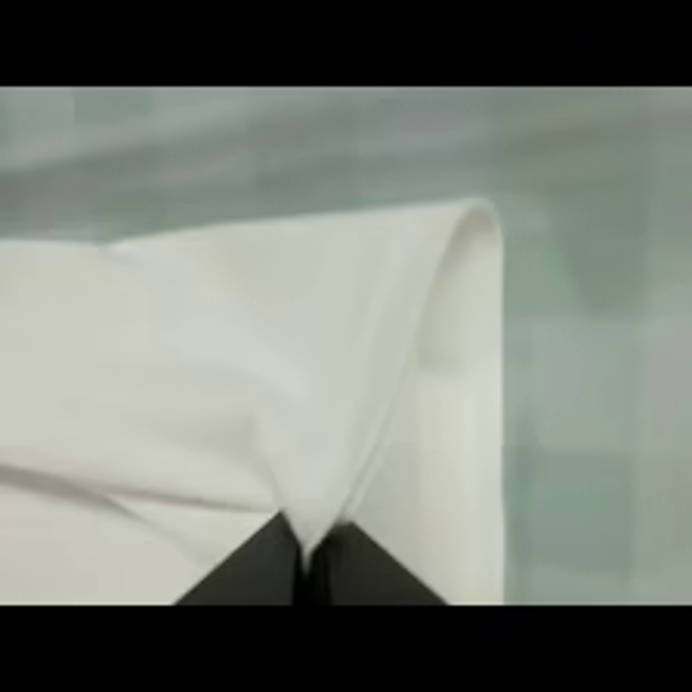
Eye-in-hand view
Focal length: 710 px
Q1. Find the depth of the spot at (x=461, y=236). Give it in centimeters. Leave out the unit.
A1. 21

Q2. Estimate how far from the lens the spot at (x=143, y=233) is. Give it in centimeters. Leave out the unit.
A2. 27

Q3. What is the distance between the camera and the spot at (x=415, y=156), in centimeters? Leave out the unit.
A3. 21

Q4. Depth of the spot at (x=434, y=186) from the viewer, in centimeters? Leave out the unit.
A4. 21

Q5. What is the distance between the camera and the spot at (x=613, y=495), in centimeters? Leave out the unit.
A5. 21

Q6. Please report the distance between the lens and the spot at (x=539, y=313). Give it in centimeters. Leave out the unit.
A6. 21

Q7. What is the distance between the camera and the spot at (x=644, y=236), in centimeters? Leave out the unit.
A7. 19

